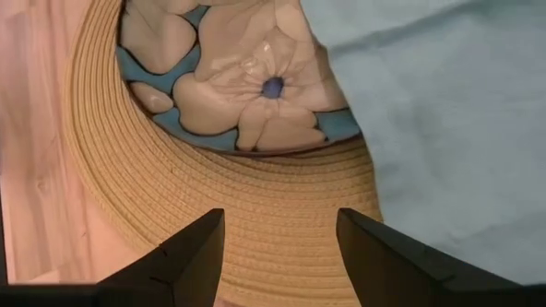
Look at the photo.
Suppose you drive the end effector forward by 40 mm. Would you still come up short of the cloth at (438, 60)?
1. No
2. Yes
2
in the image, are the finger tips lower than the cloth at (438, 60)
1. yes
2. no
1
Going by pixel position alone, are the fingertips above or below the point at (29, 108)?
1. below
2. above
1
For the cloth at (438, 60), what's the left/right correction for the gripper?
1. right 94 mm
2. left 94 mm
1
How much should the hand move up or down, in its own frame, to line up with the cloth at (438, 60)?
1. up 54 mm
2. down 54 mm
1
